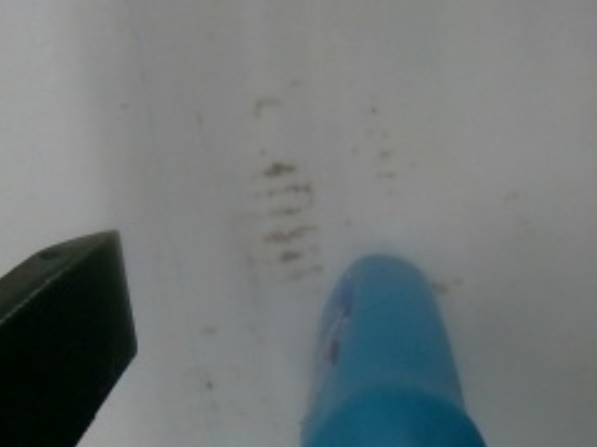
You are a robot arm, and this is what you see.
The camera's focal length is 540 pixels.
shallower of the spot at column 338, row 433 and the spot at column 498, row 383: The spot at column 338, row 433.
range the spot at column 563, row 173 to the spot at column 498, row 383: 12 centimeters.
the spot at column 393, row 333 range from camera: 18 centimeters.
